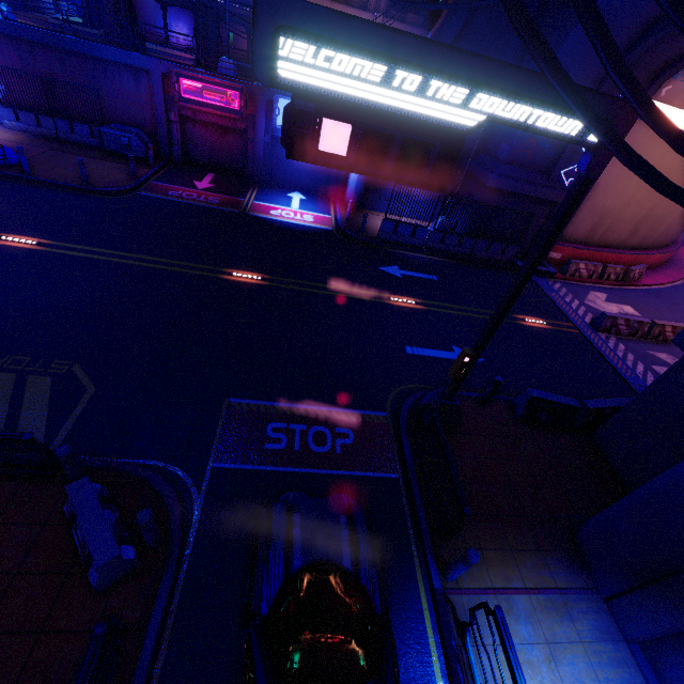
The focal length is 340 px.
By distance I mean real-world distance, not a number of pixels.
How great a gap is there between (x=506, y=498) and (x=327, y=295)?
28.5 feet

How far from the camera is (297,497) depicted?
20.5 ft

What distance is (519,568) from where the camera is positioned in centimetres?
681

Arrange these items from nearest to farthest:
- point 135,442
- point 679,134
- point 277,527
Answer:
1. point 679,134
2. point 277,527
3. point 135,442

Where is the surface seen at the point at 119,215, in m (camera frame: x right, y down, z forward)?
(-9.36, -5.32, 14.36)

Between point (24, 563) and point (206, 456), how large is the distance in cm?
303

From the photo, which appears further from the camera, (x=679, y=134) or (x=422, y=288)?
(x=422, y=288)

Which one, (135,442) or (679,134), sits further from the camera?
(135,442)

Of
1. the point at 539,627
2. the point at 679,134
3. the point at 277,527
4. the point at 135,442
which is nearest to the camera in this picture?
the point at 679,134

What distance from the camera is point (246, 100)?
1834 cm

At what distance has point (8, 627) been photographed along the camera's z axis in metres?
4.72

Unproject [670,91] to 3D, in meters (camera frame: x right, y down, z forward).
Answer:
(14.87, -11.34, 15.48)

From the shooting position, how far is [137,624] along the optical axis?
502 centimetres

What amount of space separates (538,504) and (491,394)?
2930 millimetres

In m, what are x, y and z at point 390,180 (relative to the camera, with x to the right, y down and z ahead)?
(0.74, -2.47, 5.21)

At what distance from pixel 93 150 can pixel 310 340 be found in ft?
59.5

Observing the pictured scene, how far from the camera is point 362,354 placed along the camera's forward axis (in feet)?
36.1

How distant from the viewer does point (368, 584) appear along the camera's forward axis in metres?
5.09

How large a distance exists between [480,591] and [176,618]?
5241 millimetres

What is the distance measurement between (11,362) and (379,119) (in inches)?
379

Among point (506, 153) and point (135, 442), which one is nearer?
point (135, 442)

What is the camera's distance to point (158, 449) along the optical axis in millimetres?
7246

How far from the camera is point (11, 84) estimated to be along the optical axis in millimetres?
17750
